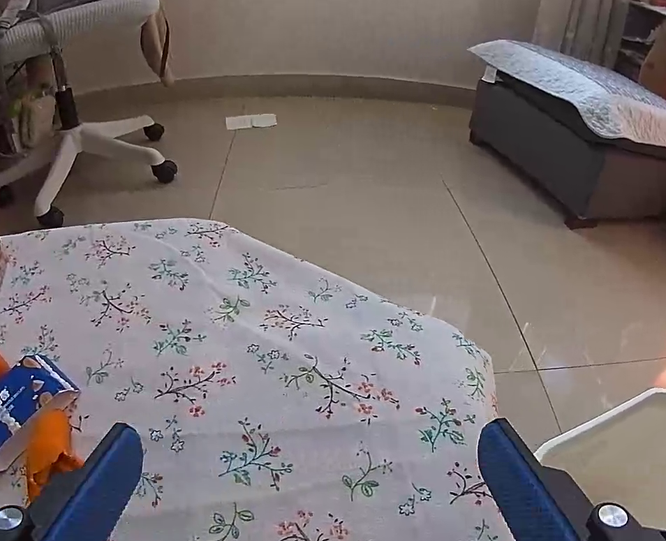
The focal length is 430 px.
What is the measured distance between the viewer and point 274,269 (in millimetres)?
429

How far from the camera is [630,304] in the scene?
0.814 meters

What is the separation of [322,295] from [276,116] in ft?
3.985

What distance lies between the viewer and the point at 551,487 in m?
0.076

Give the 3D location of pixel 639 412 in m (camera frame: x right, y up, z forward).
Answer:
(0.285, -0.121, 0.306)

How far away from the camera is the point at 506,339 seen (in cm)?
71.3

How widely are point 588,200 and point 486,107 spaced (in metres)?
0.479

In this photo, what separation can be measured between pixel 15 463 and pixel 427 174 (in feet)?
3.739

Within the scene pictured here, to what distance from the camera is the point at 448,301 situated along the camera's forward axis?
2.567 feet

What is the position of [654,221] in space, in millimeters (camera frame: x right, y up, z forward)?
(1077, 191, 1142)

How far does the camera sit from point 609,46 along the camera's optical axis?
1283 mm

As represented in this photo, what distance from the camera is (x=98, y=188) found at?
1035 millimetres

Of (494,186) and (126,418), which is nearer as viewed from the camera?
(126,418)

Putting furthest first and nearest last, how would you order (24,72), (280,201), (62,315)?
(24,72) > (280,201) > (62,315)

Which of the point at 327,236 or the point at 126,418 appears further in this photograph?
the point at 327,236

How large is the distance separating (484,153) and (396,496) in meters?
1.305

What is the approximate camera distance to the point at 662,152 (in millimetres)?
907

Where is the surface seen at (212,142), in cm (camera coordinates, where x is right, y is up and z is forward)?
(-36.9, 40.4, 126.7)

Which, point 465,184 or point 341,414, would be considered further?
point 465,184

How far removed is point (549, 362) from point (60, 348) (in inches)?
28.42

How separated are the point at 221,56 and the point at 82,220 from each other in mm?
981

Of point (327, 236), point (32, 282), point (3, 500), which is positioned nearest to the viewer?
point (3, 500)

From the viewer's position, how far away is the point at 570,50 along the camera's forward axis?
51.08 inches
